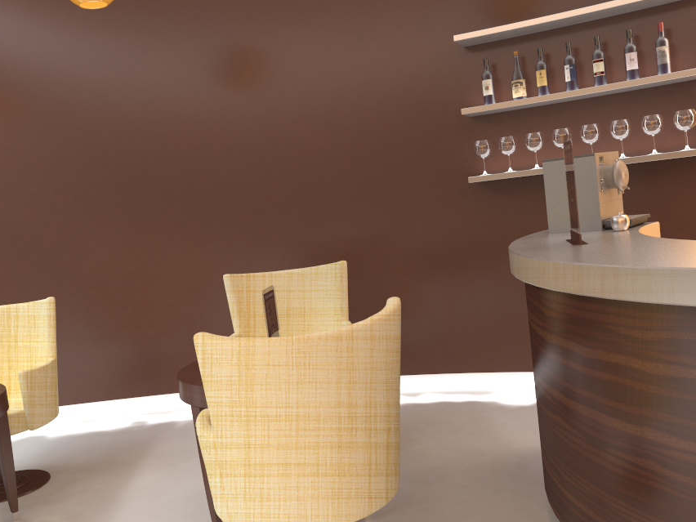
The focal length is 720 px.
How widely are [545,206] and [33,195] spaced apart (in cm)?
356

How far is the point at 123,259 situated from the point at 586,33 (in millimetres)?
3444

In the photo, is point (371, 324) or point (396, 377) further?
point (396, 377)

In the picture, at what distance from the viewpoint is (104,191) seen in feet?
17.0

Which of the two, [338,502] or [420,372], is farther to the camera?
[420,372]

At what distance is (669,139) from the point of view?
4.21 metres

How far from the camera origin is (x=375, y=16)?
482cm

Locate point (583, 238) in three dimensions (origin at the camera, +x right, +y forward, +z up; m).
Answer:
(0.96, 2.96, 0.09)

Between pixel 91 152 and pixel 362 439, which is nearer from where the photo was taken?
pixel 362 439

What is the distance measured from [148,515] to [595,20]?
3689 millimetres

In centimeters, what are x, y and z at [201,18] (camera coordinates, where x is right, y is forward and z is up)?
(-102, 503, 169)

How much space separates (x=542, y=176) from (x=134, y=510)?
305 cm

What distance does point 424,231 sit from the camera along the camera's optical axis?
4903mm

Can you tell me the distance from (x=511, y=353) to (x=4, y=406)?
306cm

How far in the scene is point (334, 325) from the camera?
4.25m

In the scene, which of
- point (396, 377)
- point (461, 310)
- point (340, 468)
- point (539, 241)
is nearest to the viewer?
point (340, 468)

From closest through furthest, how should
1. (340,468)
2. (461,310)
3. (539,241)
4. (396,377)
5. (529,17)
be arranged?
(340,468)
(396,377)
(539,241)
(529,17)
(461,310)

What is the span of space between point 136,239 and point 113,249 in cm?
18

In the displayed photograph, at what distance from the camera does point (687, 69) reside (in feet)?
13.5

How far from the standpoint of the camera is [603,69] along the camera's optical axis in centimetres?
421

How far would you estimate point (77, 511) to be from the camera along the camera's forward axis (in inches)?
140

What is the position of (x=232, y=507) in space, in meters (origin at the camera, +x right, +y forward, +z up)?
(-0.37, 2.34, -0.80)

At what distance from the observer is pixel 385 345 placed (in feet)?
7.69
